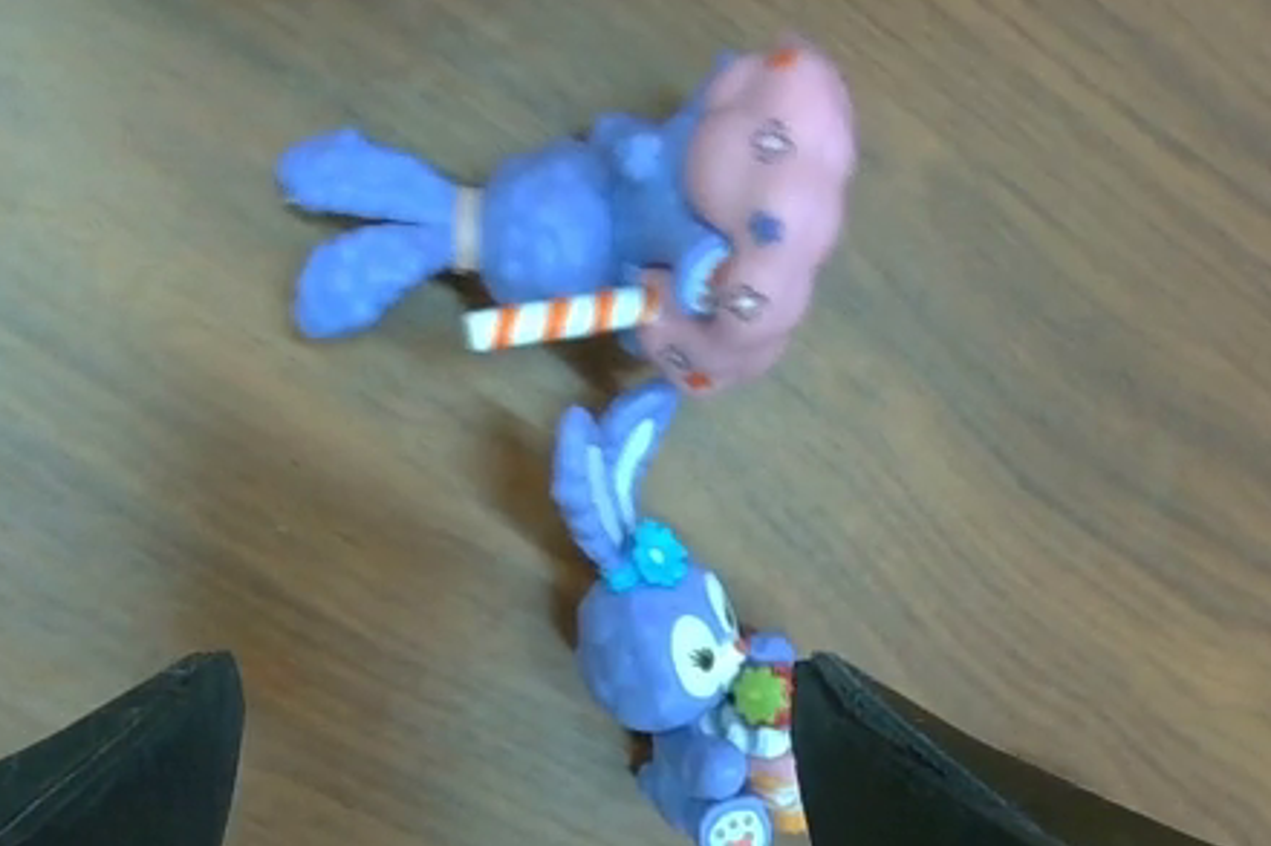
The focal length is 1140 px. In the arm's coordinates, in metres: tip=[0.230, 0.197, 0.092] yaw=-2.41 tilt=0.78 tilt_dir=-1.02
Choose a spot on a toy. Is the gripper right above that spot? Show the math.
Toy: pixel (706, 206)
Where the gripper would land: (444, 587)
Offset right in the picture ≈ 0.033 m
Offset up in the picture ≈ 0.065 m
Picture right, in the arm's axes = (cos(yaw), sin(yaw)) = (cos(-2.41), sin(-2.41)) = (-0.744, -0.668)
Picture up, in the arm's axes = (-sin(yaw), cos(yaw)) = (0.668, -0.744)
Move = offset right × picture right + offset up × picture up = 0.033 × (-0.744, -0.668) + 0.065 × (0.668, -0.744) = (0.019, -0.070) m
Goal = tip + move = (0.230, 0.197) + (0.019, -0.070) = (0.249, 0.127) m
Distance to move = √(0.019² + (-0.070)²) = 0.073 m
Lined up (within 0.02 m)? 0.073 ≥ 0.02, so no
